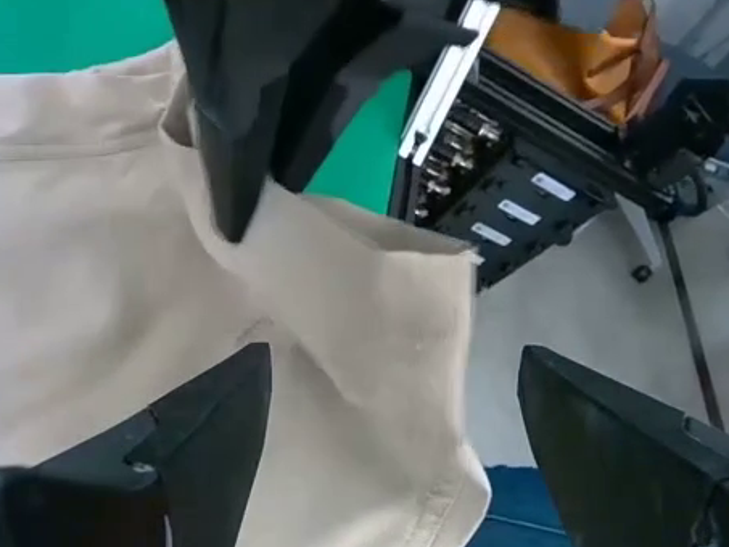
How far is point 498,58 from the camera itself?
1.585 feet

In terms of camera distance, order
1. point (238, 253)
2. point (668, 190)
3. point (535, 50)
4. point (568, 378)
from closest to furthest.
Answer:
1. point (568, 378)
2. point (238, 253)
3. point (668, 190)
4. point (535, 50)

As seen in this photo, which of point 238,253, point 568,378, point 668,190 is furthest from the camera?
point 668,190

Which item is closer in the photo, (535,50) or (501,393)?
(535,50)

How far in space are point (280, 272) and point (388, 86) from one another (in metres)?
0.31

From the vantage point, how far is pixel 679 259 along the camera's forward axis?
232.7cm

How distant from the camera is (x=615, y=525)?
75mm

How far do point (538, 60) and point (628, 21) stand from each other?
165 millimetres

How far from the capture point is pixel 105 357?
0.690ft

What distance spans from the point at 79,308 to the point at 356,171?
20.3cm

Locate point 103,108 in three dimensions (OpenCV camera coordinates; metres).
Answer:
(-0.129, -0.082, 0.249)

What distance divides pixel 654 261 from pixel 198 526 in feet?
7.76

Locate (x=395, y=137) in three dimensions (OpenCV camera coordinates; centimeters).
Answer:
(2.2, -10.3, 39.7)

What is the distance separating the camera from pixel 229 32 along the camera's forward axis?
10.9 centimetres

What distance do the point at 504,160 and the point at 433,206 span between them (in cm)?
10.1

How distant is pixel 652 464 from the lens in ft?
0.22

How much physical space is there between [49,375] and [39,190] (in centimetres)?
8.7

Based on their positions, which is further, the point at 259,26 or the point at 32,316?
the point at 32,316

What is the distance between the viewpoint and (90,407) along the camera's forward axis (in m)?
0.20

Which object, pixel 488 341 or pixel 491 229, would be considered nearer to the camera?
pixel 491 229

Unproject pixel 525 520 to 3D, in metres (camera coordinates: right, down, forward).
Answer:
(0.150, 0.232, 0.495)

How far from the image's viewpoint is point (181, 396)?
0.08 metres

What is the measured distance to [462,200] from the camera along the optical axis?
53.5cm
